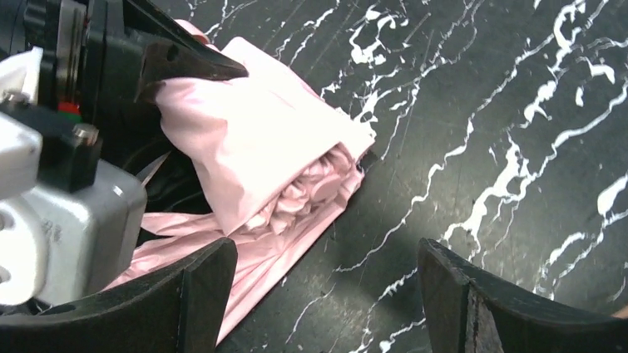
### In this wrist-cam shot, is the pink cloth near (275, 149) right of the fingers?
no

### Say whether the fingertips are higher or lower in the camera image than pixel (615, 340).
higher

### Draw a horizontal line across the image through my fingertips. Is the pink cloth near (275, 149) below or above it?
above

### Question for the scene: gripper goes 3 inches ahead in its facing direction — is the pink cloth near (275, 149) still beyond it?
no

